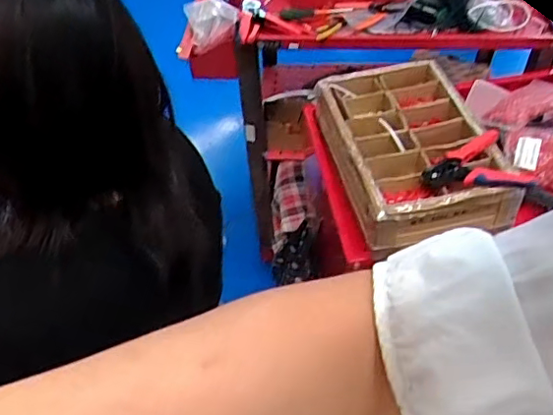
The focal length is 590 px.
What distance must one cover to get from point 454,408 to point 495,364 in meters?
0.025

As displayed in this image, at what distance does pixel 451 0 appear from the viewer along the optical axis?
1408 mm

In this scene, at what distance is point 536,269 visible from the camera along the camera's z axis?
0.771ft

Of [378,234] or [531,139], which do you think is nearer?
[378,234]

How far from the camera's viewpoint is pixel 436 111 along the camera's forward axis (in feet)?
3.738

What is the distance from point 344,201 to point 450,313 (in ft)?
2.644

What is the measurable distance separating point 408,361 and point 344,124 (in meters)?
0.892

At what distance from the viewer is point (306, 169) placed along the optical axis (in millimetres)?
1878

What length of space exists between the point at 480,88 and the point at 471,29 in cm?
15.3

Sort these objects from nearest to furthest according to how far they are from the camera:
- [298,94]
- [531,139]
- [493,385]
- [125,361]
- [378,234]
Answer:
[125,361], [493,385], [378,234], [531,139], [298,94]

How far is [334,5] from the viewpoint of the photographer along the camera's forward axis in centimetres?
140.7

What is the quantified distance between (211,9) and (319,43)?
0.261m

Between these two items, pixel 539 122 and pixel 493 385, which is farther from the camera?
pixel 539 122

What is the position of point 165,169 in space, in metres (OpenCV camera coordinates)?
(-0.120, -0.041, 0.634)

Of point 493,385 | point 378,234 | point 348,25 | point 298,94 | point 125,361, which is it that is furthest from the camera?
point 298,94

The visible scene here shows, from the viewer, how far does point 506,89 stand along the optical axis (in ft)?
4.157

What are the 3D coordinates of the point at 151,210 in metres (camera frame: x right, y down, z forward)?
(-0.135, 0.004, 0.627)

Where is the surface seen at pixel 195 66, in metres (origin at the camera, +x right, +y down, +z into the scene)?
(-0.193, -0.336, 1.398)

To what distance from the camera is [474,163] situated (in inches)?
39.34

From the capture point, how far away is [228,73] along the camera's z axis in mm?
1423

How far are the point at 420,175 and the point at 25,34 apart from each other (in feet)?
2.256

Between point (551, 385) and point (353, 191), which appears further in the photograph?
point (353, 191)

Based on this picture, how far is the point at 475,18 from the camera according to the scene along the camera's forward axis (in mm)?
1346
